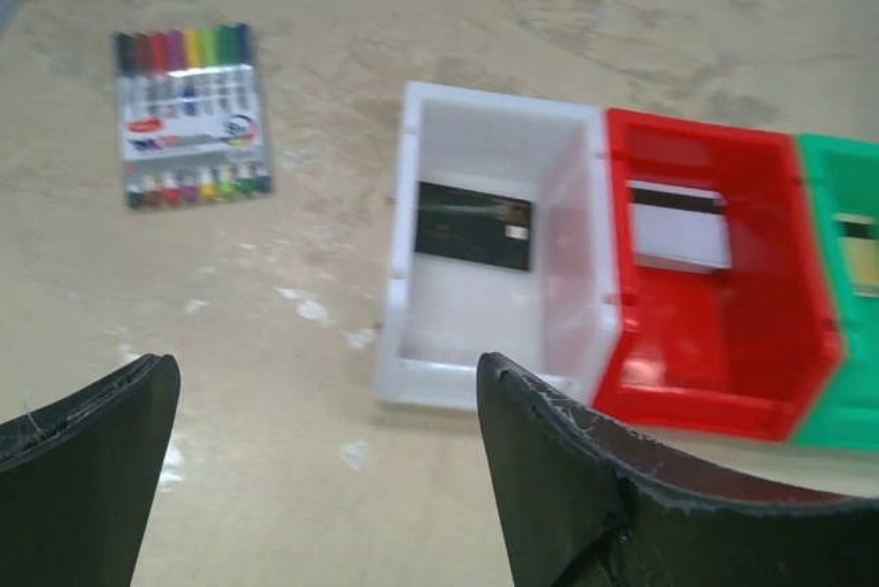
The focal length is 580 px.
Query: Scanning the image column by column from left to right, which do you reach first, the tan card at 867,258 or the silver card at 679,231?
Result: the silver card
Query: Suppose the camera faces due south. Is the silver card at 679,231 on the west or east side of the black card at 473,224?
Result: west
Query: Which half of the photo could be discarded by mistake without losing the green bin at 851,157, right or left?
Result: left
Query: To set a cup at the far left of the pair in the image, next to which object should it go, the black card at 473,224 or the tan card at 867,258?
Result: the black card
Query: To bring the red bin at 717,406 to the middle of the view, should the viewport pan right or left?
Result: right
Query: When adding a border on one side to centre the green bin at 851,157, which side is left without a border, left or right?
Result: left
